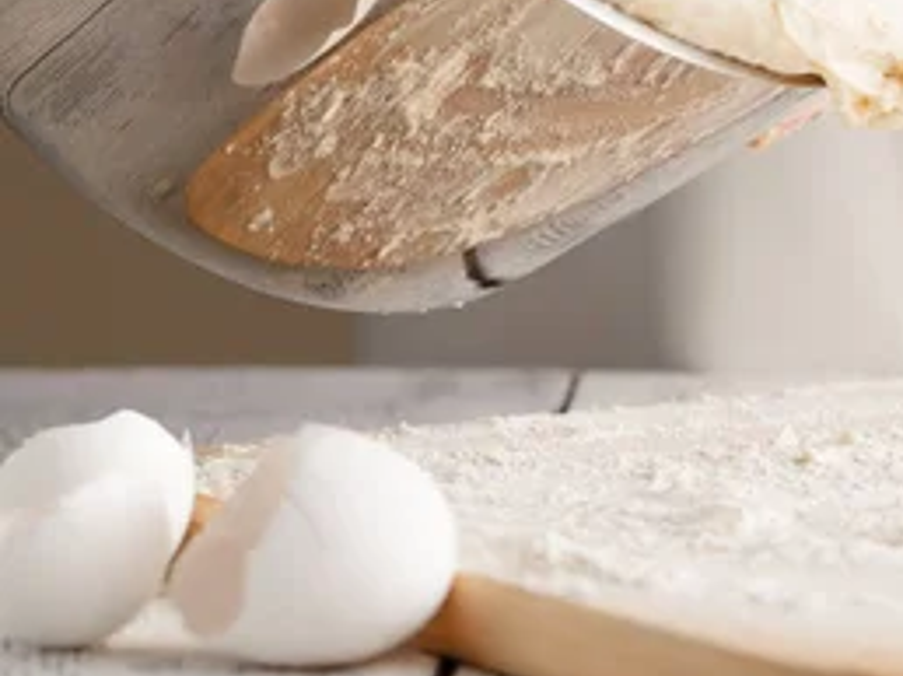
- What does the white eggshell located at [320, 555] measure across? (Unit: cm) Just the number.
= 4.3
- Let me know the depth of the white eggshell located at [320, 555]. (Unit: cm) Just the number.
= 78.7
